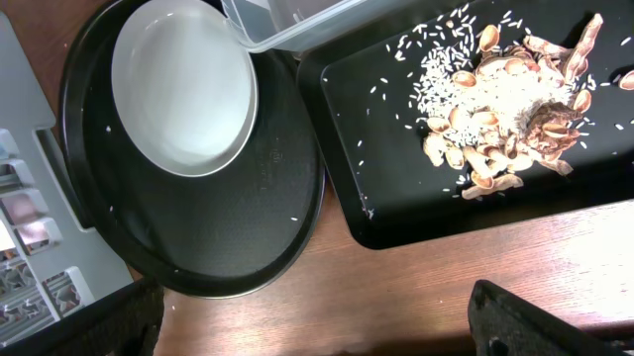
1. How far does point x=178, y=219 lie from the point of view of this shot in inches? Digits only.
16.3
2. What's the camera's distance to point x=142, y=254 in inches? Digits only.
17.5
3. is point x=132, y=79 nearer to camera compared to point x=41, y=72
Yes
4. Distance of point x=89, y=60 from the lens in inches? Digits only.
15.3
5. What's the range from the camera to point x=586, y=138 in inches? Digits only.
10.1
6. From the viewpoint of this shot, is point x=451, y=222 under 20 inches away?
Yes
